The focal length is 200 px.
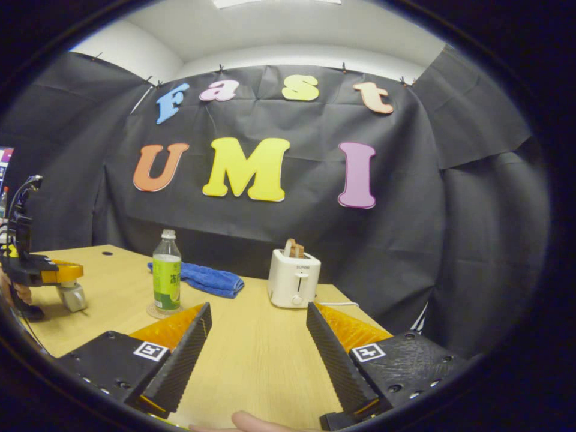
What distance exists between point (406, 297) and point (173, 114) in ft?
5.281

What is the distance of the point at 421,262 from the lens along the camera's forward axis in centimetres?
67.3

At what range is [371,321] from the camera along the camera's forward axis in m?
0.410

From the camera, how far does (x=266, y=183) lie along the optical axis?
2.400ft

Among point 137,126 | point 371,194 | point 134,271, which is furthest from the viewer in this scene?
point 137,126

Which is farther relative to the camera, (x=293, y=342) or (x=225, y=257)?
(x=225, y=257)

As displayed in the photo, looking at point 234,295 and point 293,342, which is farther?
point 234,295

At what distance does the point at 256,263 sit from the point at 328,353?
25.94 inches

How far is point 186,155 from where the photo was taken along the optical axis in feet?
2.503

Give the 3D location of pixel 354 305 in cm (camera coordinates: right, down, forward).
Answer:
(22.5, 31.9, 52.7)

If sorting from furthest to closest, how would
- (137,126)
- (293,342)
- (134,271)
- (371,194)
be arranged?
(137,126) → (371,194) → (134,271) → (293,342)

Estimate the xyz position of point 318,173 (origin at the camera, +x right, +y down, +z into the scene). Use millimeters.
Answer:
(123, -188, 720)

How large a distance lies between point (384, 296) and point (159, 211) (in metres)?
1.089

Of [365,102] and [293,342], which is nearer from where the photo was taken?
[293,342]

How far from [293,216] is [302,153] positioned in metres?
0.293

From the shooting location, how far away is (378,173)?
705 mm

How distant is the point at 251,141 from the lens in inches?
29.88

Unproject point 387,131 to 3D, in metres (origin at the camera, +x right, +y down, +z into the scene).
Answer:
(0.479, -0.442, 0.717)

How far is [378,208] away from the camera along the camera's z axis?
2.293ft

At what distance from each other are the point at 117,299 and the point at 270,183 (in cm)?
67.6

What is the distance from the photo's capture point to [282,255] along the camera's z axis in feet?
1.767

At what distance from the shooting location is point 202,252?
2.346 ft

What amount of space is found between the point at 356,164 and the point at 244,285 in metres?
0.675
